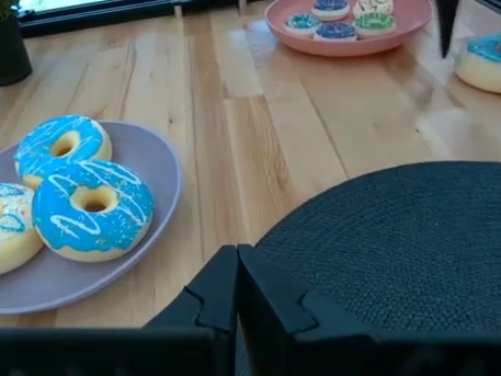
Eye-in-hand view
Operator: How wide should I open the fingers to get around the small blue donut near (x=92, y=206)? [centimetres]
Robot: Somewhere near 8.0 cm.
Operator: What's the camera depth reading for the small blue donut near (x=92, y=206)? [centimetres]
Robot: 25.9 cm or so.
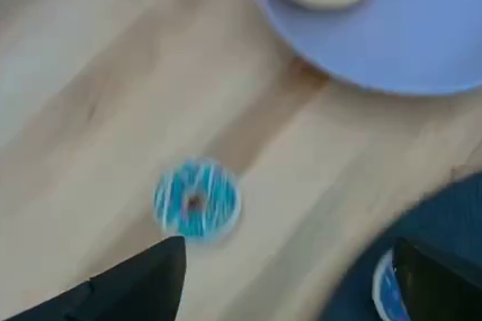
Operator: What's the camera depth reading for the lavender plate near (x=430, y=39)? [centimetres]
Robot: 23.5 cm or so.
